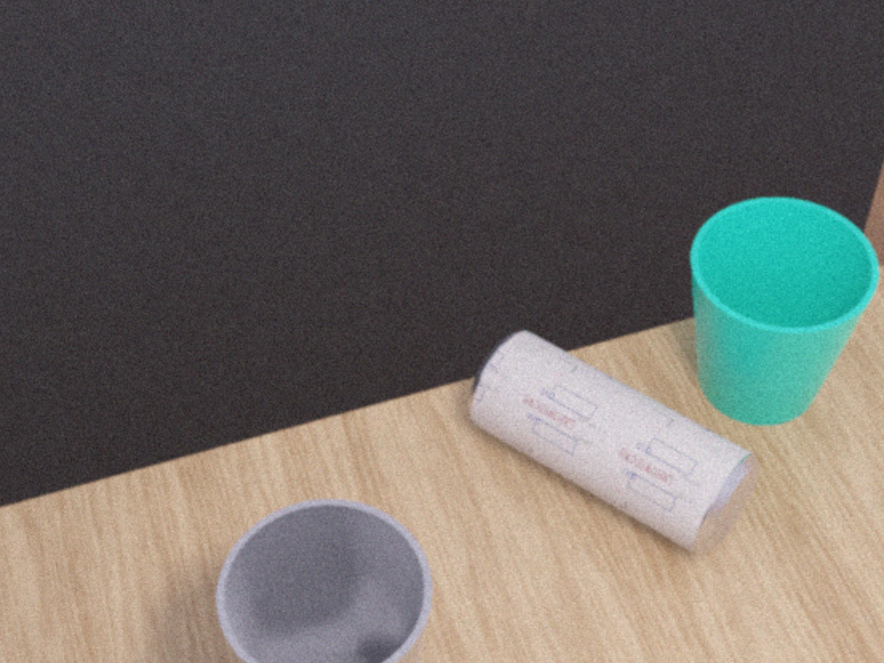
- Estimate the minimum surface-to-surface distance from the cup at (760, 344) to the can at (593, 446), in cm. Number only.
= 3.2
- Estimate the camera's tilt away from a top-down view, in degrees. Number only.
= 40
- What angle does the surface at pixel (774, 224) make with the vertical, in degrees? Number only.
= 8
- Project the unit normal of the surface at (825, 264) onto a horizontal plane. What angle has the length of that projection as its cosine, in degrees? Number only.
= 9
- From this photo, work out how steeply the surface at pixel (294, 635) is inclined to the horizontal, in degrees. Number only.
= 83
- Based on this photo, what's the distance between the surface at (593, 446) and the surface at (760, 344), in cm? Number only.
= 8.9
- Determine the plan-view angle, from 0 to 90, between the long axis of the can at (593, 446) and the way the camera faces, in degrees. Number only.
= 52
